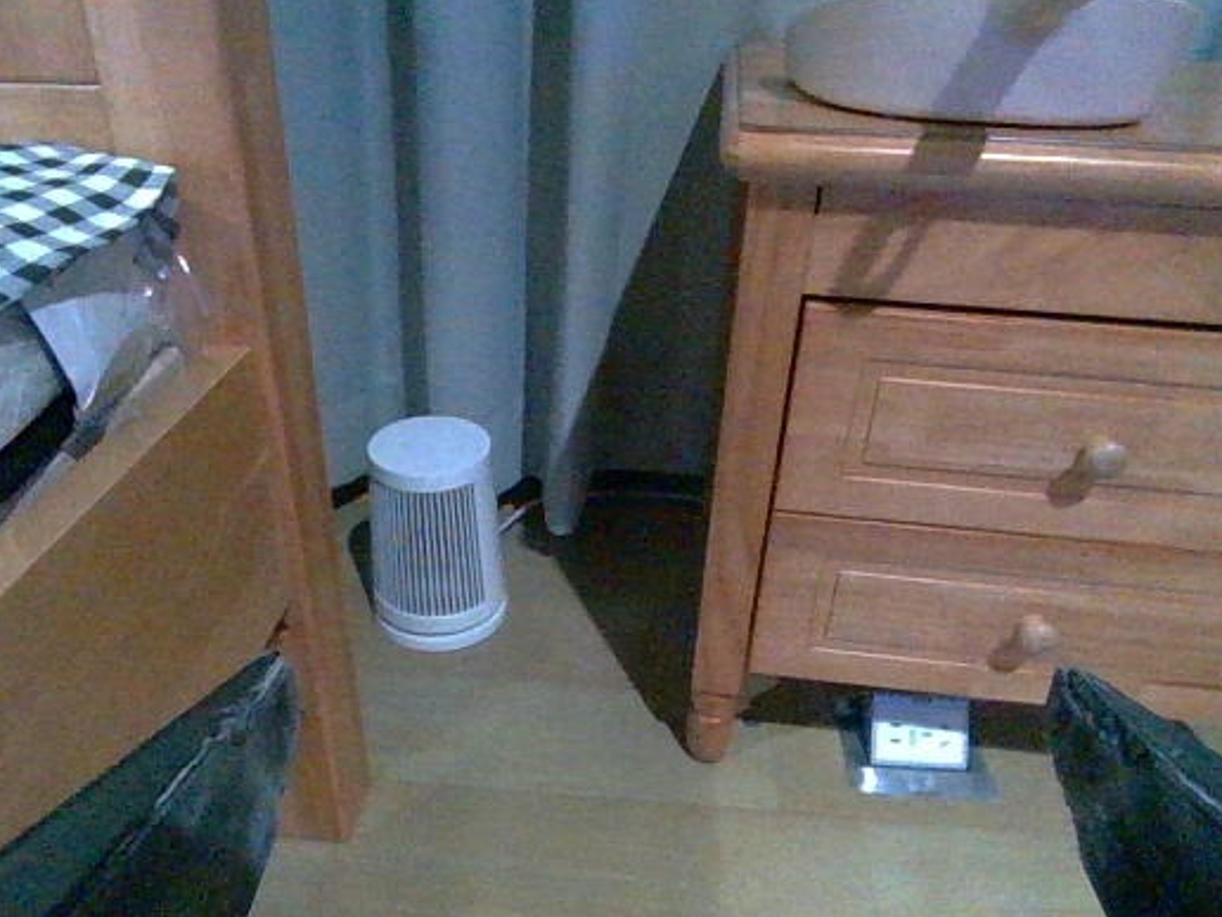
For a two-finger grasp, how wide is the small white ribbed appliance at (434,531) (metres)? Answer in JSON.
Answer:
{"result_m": 0.116}
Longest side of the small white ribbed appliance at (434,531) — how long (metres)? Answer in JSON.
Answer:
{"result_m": 0.212}
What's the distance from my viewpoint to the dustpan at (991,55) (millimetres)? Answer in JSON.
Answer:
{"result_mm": 481}
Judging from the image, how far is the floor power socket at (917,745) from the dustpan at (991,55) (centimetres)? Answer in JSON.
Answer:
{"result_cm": 49.0}
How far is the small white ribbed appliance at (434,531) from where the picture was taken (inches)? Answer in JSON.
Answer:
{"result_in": 32.8}
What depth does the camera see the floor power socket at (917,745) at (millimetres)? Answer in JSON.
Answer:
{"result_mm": 730}
